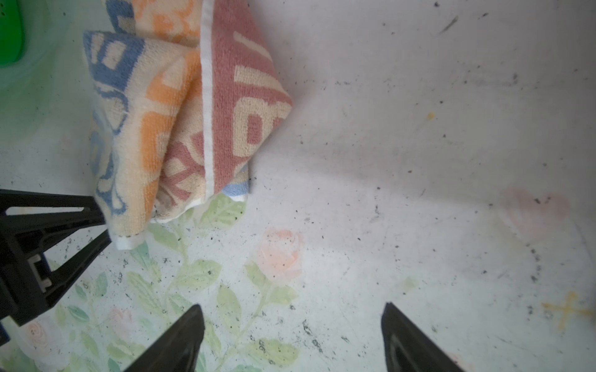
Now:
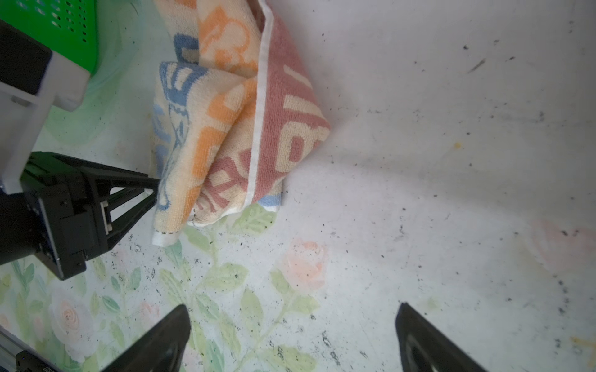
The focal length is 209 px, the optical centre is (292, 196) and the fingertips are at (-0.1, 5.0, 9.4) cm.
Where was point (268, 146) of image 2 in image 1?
[222, 127]
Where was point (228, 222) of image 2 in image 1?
[195, 216]
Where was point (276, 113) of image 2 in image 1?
[226, 89]
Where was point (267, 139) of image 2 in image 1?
[218, 119]
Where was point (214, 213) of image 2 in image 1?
[175, 207]
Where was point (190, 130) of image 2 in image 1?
[129, 118]
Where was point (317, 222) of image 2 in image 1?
[290, 208]
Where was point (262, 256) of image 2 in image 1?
[234, 249]
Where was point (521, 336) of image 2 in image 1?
[496, 306]
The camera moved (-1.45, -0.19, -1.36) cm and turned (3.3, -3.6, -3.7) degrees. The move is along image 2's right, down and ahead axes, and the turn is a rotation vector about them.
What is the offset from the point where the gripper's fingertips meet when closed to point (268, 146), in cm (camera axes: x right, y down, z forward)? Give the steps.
Match in image 1: (222, 127)
Lens distortion: small
Corrected for the turn = (222, 127) rotated by (-3.3, 3.6, 3.7) degrees = (241, 137)
Shift in x = 241 − 268 = -27 px
Pixels from centre = 241 − 292 = -51 px
Depth = (focal length × move right − pixels from centre × move ahead) ÷ shift = (209 × (-1.45) − (-51) × (-1.36)) ÷ (-27) = (-303.05 − 69.36) ÷ (-27) = -372.41 ÷ (-27) = 13.8 cm
Right of the camera ≈ -1.6 cm
Down from the camera ≈ -3.1 cm
Offset = (right, down, depth) − fingertips = (-1.6, -3.1, 13.8) − (-0.1, 5.0, 9.4) = (-1.5, -8.1, 4.4) cm
Between the fingers? no
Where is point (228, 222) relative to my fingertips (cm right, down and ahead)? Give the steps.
Match in image 1: (195, 216)
Lens distortion: small
Corrected for the turn = (195, 216) rotated by (-3.3, 3.6, 3.7) degrees = (209, 222)
Shift in x = 209 − 228 = -19 px
Pixels from centre = 209 − 292 = -83 px
Depth = (focal length × move right − pixels from centre × move ahead) ÷ shift = (209 × (-1.45) − (-83) × (-1.36)) ÷ (-19) = (-303.05 − 112.88) ÷ (-19) = -415.93 ÷ (-19) = 21.9 cm
Right of the camera = (x − centre x) × depth ÷ focal length = (228 − 292) × 21.9 ÷ 209 = -6.7 cm
Down from the camera = (y − centre y) × depth ÷ focal length = (222 − 196) × 21.9 ÷ 209 = 2.7 cm
Offset = (right, down, depth) − fingertips = (-6.7, 2.7, 21.9) − (-0.1, 5.0, 9.4) = (-6.6, -2.3, 12.5) cm
Between the fingers? no
